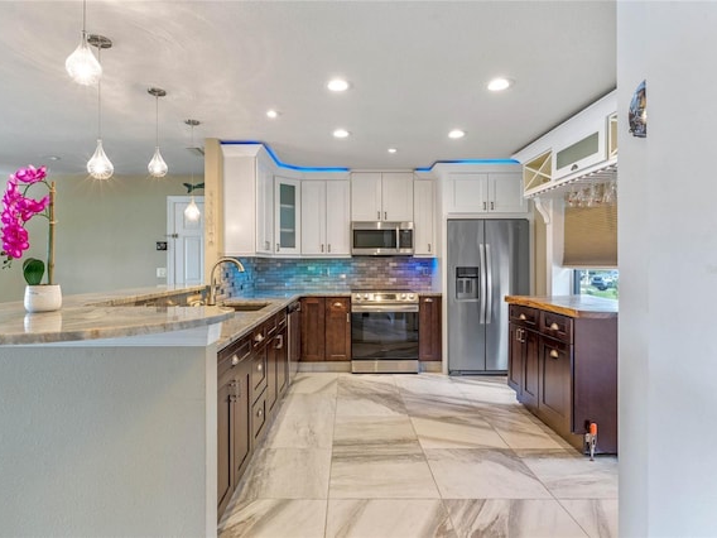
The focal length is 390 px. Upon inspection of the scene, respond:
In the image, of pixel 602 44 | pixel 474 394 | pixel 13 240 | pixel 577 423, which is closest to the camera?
pixel 13 240

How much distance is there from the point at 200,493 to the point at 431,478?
1.30 m

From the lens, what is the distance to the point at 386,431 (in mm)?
2843

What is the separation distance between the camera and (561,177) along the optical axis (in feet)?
10.8

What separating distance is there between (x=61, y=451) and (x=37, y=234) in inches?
194

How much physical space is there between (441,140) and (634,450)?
3.42 m

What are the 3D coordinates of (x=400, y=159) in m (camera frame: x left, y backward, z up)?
(-0.46, -4.33, 1.20)

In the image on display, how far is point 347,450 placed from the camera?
2.55m

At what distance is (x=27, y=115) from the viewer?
9.90 feet

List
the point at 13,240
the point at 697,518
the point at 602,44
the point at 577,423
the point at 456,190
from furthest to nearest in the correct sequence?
the point at 456,190 > the point at 577,423 > the point at 602,44 > the point at 13,240 > the point at 697,518

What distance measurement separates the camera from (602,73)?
2422mm

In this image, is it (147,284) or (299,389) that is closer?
(299,389)

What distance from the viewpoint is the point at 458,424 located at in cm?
298

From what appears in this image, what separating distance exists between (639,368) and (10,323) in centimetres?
151

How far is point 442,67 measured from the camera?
2334 millimetres

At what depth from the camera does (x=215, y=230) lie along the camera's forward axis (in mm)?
3674

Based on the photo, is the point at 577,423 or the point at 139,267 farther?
the point at 139,267

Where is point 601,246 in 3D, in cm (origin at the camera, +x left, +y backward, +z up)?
(-202, -335, 18)

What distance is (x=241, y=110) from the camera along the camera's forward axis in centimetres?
293

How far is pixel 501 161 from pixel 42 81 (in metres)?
4.11

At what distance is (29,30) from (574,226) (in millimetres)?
4145

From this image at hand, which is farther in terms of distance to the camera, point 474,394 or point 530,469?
point 474,394

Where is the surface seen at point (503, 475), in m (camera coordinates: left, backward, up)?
(-0.82, -2.27, -1.18)
